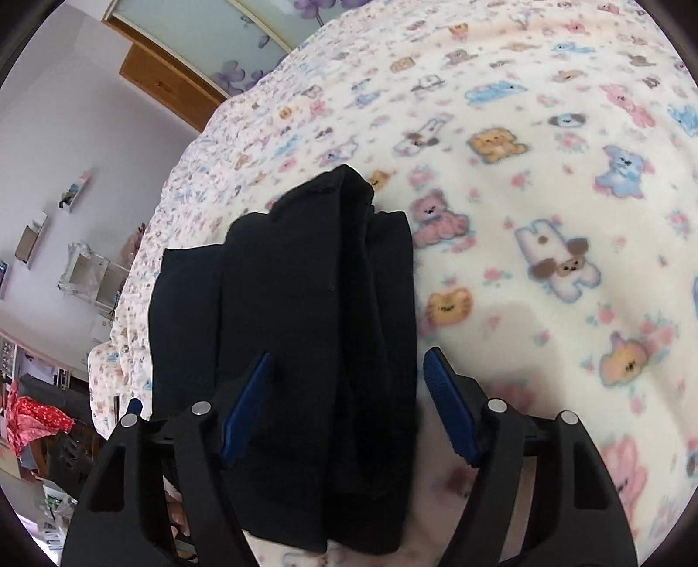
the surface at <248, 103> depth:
74cm
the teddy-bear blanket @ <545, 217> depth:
10cm
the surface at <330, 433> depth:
10cm
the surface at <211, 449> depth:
6cm
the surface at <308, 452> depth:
10cm
